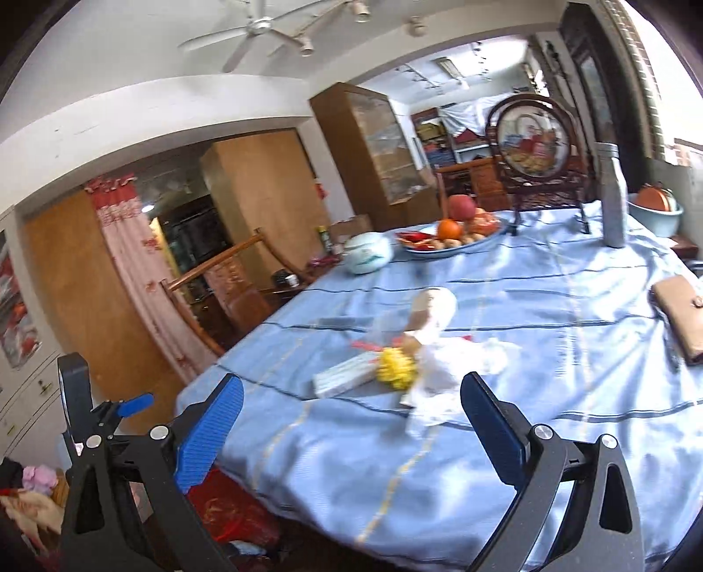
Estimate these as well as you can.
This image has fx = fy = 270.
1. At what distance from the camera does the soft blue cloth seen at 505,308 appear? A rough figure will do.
14 in.
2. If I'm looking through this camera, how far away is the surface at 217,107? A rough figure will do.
57 in.
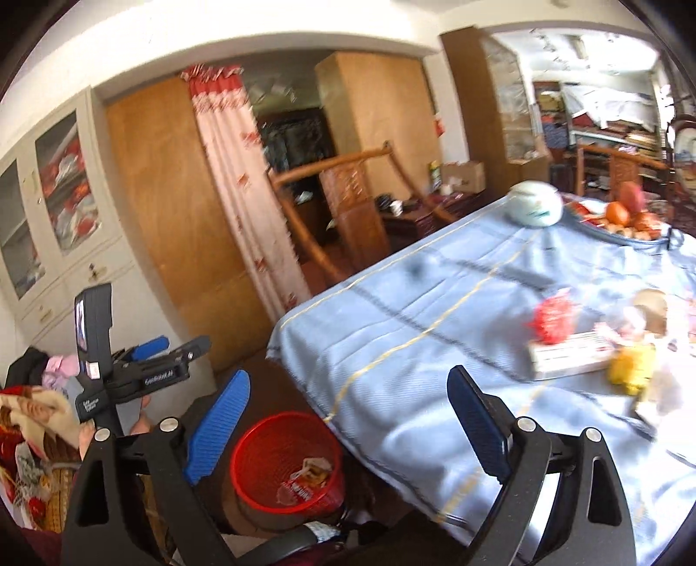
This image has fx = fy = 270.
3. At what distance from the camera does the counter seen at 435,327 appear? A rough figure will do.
12 in.
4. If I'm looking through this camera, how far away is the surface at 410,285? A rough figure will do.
16 in.
